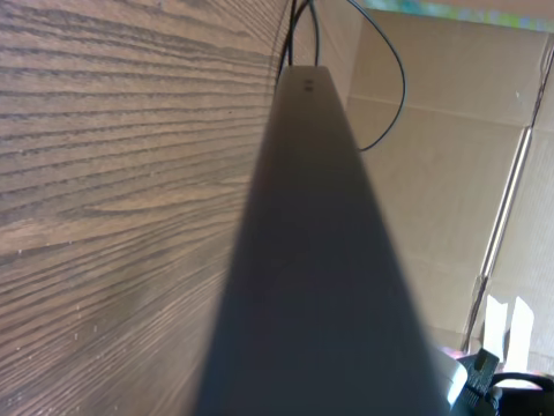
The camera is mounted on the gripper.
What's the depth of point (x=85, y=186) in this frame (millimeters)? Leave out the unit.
177
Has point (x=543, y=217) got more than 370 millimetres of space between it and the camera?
yes
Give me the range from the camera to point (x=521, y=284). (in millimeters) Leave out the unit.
899
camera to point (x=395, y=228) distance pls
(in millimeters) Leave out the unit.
963
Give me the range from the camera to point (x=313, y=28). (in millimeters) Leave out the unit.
485
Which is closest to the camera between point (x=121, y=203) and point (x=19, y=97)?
point (x=19, y=97)
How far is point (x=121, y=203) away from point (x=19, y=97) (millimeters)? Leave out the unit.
75
